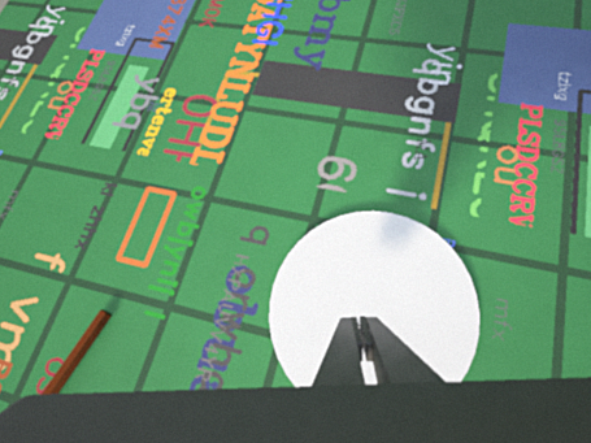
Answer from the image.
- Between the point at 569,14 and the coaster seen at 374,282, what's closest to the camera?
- the coaster seen at 374,282
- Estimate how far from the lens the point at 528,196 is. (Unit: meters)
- ~0.185 m
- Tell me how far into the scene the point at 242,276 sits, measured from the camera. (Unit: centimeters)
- ~20.0 cm
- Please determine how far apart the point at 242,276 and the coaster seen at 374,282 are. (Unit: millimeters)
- ~64 mm
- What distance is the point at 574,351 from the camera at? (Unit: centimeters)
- ~16.2 cm
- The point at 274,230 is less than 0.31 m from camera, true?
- yes
